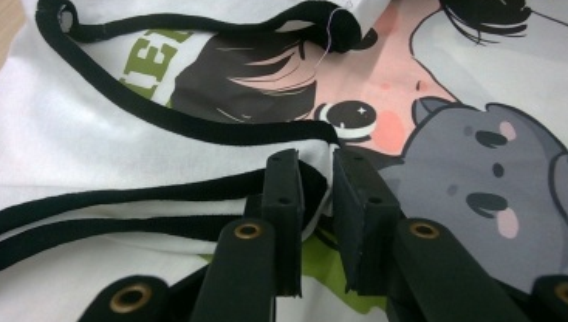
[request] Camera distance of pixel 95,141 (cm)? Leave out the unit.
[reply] 13.4
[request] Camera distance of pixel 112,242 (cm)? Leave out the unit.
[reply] 10.6
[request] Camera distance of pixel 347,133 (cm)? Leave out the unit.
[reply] 12.8
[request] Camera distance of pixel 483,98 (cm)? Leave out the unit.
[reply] 12.5
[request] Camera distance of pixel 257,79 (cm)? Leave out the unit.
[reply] 14.6
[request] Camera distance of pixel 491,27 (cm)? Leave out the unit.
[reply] 13.9
